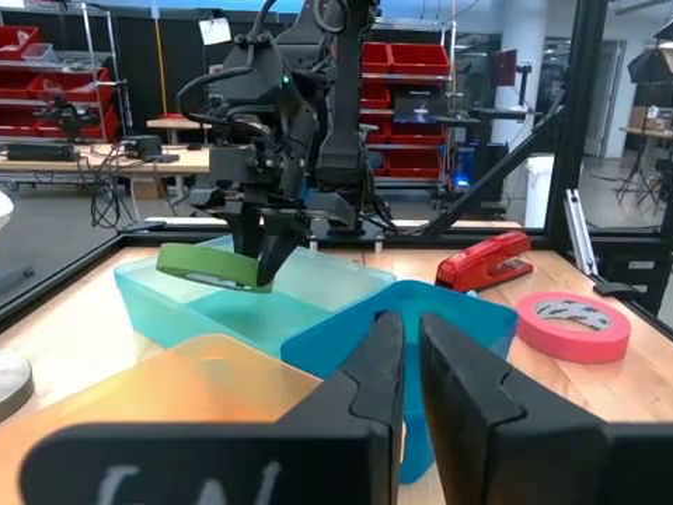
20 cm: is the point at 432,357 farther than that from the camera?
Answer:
No
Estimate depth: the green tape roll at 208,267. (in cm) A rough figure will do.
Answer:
~43 cm
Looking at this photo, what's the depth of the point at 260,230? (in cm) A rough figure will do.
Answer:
~48 cm
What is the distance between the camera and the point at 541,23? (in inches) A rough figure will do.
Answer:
~141 in
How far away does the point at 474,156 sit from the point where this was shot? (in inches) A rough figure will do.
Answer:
~146 in
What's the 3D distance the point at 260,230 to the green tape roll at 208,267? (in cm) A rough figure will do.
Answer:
~7 cm
